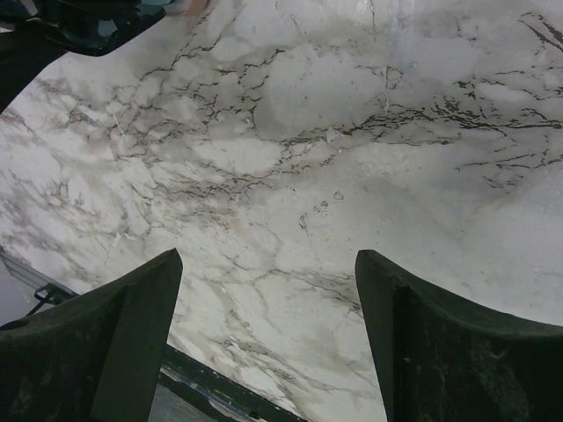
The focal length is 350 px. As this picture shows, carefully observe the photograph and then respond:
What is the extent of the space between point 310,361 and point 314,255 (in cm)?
12.1

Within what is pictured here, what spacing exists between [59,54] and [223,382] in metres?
0.391

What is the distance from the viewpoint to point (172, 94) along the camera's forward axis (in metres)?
0.239

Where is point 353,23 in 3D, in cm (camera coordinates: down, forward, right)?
(-8.6, 15.7, 3.2)

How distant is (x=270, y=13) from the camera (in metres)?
0.175

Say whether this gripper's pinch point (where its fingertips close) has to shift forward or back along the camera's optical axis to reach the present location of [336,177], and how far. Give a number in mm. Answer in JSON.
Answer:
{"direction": "forward", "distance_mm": 52}

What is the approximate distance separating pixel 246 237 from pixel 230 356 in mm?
182

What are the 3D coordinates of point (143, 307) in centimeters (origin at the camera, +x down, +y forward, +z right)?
(3.0, 10.7, -4.3)

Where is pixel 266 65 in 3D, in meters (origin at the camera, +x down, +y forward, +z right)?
(-0.081, 0.190, -0.009)

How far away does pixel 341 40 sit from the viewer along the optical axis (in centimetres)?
16.3

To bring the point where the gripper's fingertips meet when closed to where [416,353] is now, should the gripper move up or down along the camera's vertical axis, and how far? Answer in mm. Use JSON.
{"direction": "down", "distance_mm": 17}

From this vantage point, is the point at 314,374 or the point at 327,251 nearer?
the point at 327,251

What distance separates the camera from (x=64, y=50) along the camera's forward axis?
0.184 m

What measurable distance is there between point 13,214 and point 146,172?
0.409m

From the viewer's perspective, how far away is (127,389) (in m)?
0.095

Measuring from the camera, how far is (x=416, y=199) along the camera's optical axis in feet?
0.594

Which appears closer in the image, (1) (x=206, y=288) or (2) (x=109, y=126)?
(2) (x=109, y=126)

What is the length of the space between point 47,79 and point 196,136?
0.181m

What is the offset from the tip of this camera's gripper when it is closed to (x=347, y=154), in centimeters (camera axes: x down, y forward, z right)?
(-5.0, 4.1, 4.2)

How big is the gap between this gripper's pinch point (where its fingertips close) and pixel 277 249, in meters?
0.108

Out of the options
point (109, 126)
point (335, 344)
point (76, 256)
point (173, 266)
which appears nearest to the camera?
point (173, 266)

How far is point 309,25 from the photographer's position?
0.168 metres

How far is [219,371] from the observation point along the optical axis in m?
0.417

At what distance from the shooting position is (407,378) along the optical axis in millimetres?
93

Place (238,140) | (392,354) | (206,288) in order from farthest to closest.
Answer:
(206,288)
(238,140)
(392,354)

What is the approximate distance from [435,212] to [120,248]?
1.151 feet
